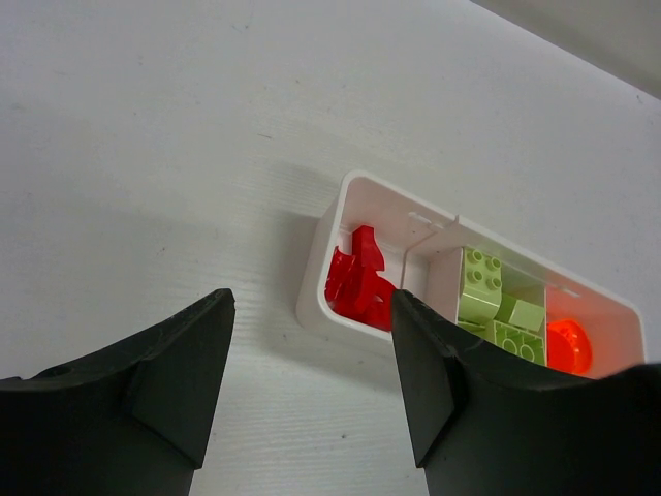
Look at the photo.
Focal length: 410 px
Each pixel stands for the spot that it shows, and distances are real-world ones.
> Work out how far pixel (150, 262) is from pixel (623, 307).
about 36.3 centimetres
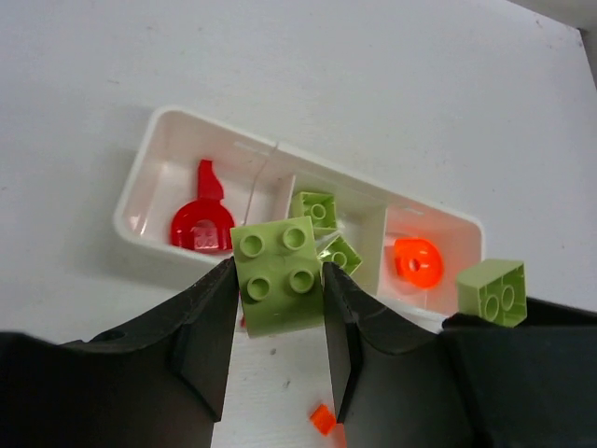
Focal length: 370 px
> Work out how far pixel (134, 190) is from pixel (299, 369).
about 18.3 centimetres
